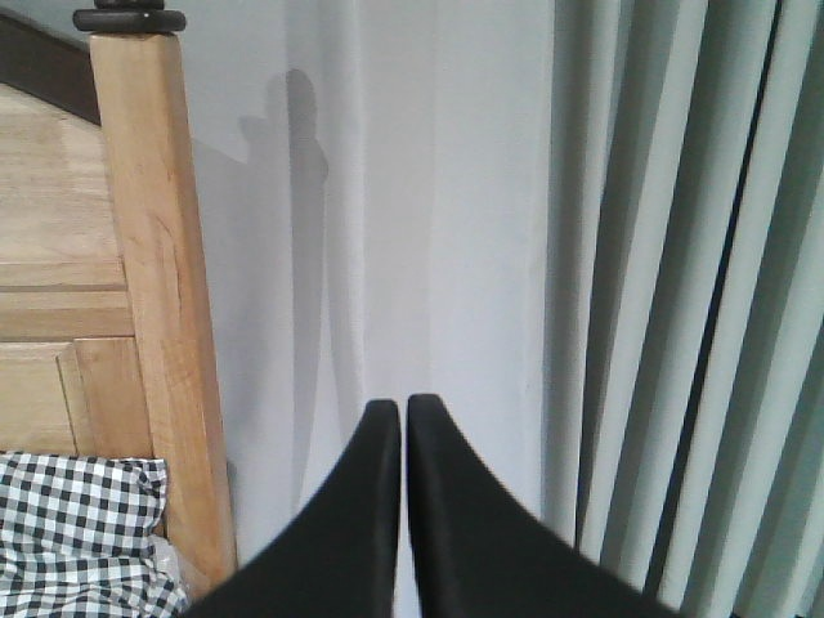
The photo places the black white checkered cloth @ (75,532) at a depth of 66.8 cm.
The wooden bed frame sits 67.2 cm from the camera.
